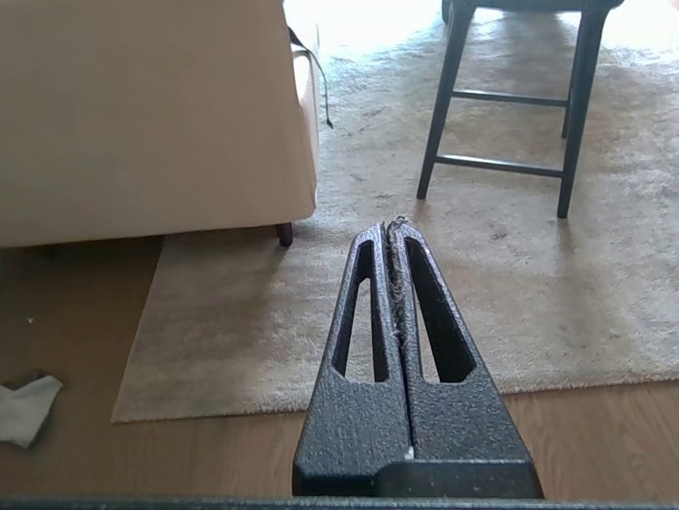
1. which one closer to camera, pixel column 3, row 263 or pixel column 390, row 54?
The closer one is pixel column 3, row 263.
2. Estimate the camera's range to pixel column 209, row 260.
Roughly 46.5 in.
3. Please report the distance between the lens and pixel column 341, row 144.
57.6 in from the camera.
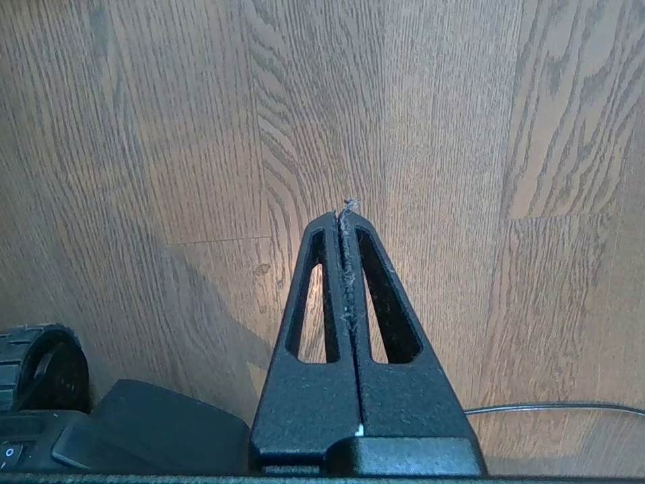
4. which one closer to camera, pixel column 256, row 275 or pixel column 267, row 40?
The closer one is pixel column 267, row 40.
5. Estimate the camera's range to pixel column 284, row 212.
Roughly 18.4 in.
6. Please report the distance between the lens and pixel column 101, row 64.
15.9 in from the camera.
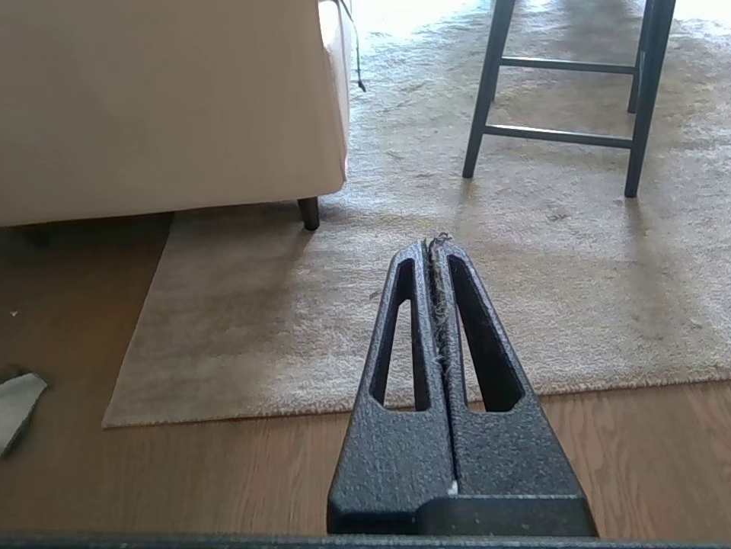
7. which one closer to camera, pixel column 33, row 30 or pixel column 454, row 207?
The closer one is pixel column 33, row 30.
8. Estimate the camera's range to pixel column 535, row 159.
Roughly 47.5 in.
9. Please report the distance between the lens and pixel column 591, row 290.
36.4 in from the camera.
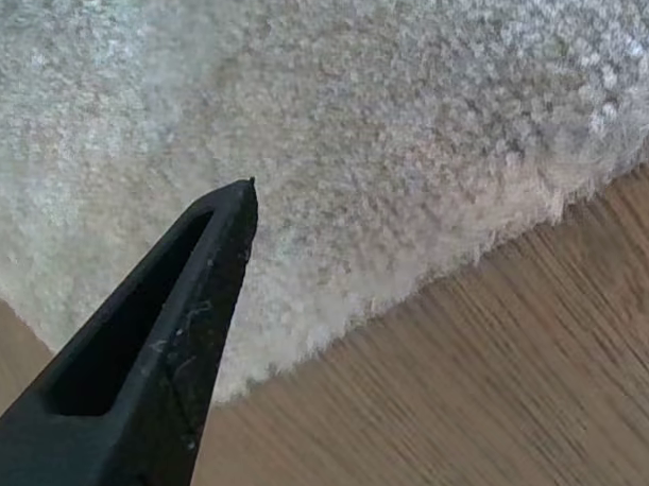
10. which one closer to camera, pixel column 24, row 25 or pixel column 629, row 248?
The closer one is pixel column 629, row 248.
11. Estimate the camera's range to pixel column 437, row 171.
Roughly 6.4 in.
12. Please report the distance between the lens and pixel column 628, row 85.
5.0 in from the camera.
